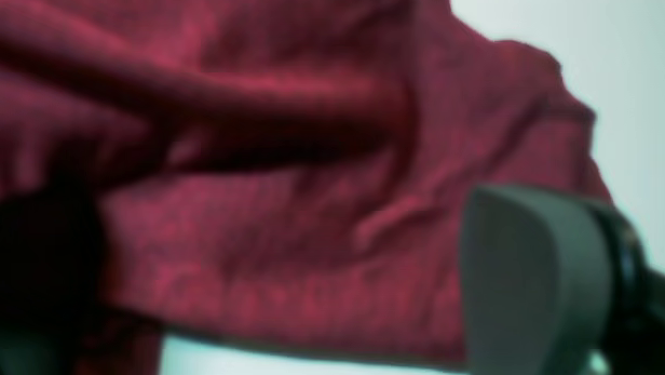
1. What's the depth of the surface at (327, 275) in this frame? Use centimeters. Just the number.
13.3
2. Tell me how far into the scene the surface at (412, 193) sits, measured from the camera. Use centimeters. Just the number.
13.6
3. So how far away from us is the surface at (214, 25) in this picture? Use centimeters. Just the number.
13.0
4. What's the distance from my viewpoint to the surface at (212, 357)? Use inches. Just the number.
4.9
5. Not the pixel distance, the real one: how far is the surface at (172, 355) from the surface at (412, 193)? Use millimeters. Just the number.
65
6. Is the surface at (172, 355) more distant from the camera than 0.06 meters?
yes
